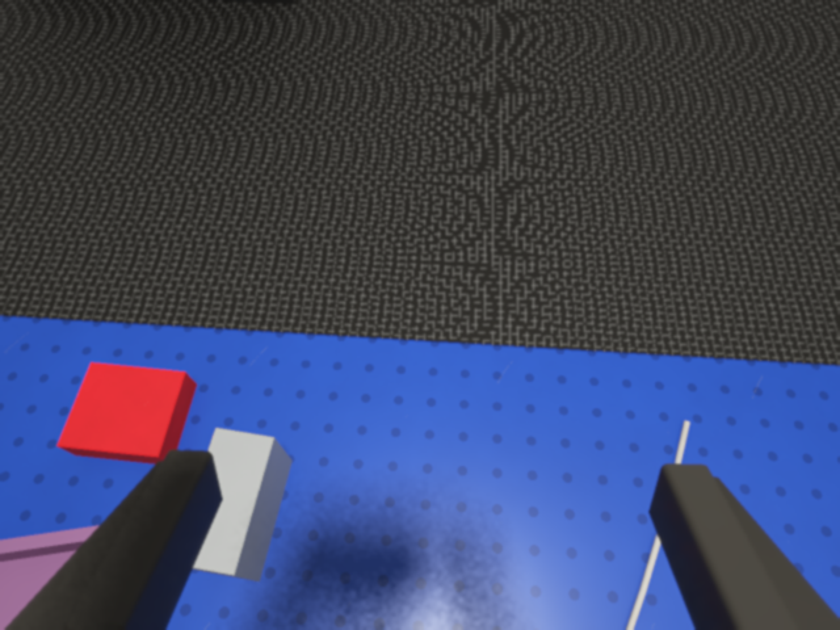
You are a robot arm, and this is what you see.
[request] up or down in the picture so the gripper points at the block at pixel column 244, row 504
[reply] down
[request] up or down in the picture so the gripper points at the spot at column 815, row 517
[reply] down
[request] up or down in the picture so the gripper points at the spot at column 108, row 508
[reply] down
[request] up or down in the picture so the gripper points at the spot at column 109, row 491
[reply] down
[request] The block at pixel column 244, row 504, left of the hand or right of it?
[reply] left
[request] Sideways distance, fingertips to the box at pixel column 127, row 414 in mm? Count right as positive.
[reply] -199
